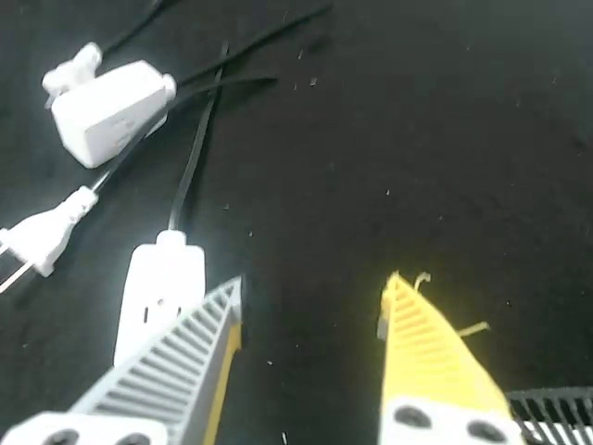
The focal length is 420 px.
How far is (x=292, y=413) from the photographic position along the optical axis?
0.574ft

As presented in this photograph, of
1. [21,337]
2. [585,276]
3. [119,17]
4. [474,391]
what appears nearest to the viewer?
[474,391]

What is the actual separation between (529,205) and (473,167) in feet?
0.13

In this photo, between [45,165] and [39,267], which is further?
[45,165]

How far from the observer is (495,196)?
0.25 m

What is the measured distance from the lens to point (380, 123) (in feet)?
0.86

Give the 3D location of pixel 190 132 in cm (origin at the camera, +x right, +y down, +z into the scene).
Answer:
(-5.3, -4.7, 23.3)

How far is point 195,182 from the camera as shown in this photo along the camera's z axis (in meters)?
0.22

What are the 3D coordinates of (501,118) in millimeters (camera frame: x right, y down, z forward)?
(144, -66, 283)

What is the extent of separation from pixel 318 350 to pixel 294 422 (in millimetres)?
31

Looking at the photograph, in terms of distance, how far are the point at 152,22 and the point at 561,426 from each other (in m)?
0.28

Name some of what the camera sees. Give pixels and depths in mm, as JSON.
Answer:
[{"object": "white rectangular block", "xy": [107, 111], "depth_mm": 187}, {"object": "flat white outlet socket", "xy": [159, 283], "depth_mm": 172}]

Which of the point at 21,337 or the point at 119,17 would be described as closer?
the point at 21,337

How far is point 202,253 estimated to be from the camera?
0.18 meters

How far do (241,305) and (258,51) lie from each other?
8.05 inches

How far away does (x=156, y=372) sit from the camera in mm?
86

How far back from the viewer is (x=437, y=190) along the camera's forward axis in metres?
0.24

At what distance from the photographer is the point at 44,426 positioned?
2.68 inches
